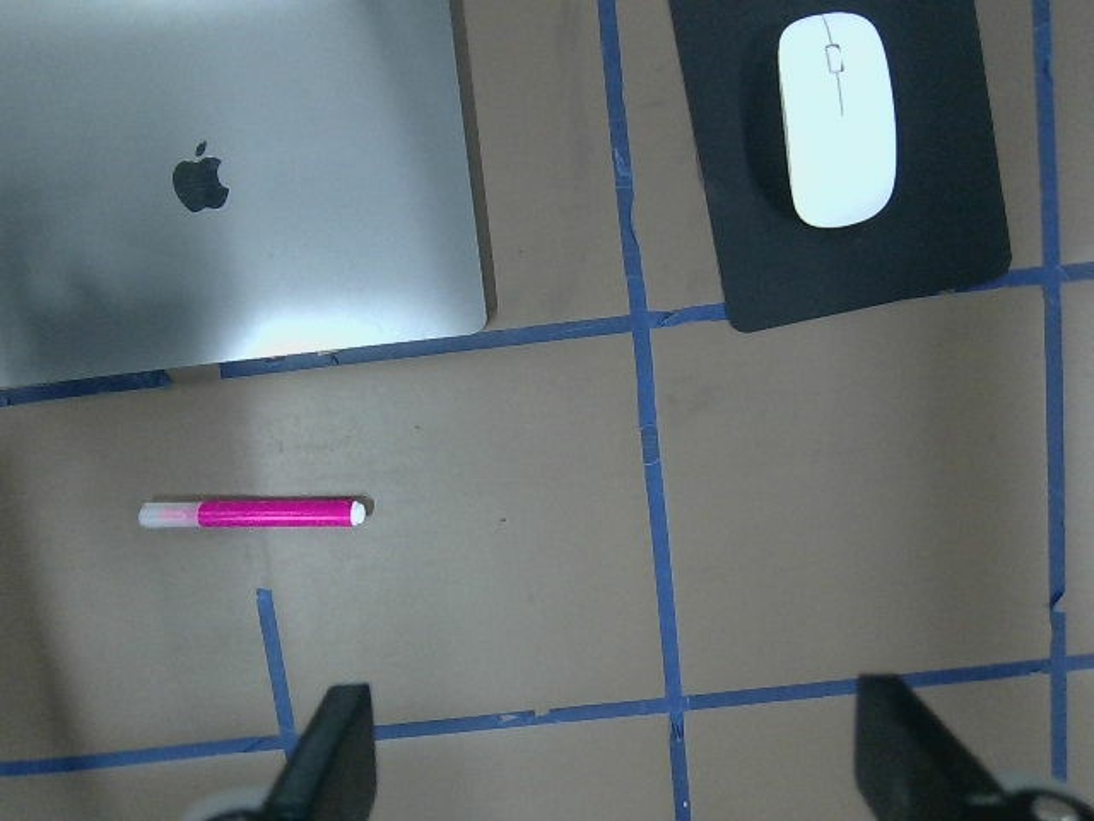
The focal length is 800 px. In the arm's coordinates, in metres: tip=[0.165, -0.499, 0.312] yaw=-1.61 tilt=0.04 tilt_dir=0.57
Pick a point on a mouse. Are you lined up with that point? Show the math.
Mouse: at (833, 64)
Where the gripper would land: (584, 464)
Gap right in the picture ≈ 0.135 m
Gap up in the picture ≈ 0.216 m
Picture right, in the arm's axes = (cos(yaw), sin(yaw)) = (cos(-1.61), sin(-1.61)) = (-0.039, -0.999)
Picture up, in the arm's axes = (-sin(yaw), cos(yaw)) = (0.999, -0.039)
Move = gap right × picture right + gap up × picture up = 0.135 × (-0.039, -0.999) + 0.216 × (0.999, -0.039) = (0.211, -0.143) m
Target = tip + move = (0.165, -0.499) + (0.211, -0.143) = (0.376, -0.642) m
Distance to move = √(0.211² + (-0.143)²) = 0.255 m
Lined up (within 0.02 m)? 0.255 ≥ 0.02, so no
